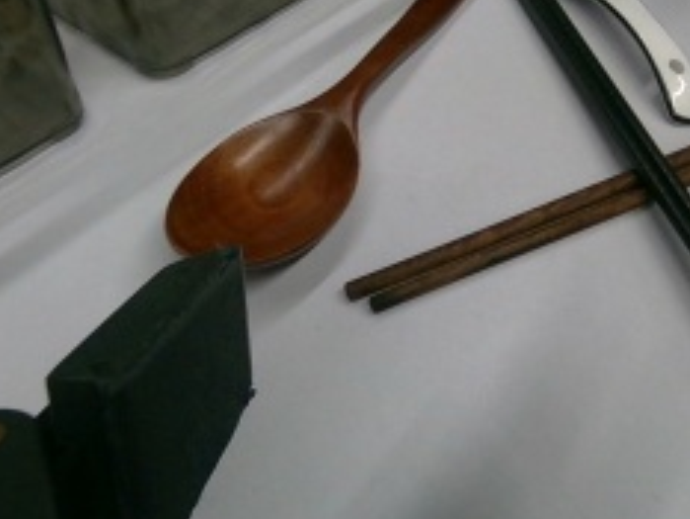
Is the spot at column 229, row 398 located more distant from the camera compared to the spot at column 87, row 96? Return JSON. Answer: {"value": false}
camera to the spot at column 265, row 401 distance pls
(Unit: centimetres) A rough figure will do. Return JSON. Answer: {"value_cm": 15}
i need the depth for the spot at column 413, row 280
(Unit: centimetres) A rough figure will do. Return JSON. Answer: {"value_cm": 17}
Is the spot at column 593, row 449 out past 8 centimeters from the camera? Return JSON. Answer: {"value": true}
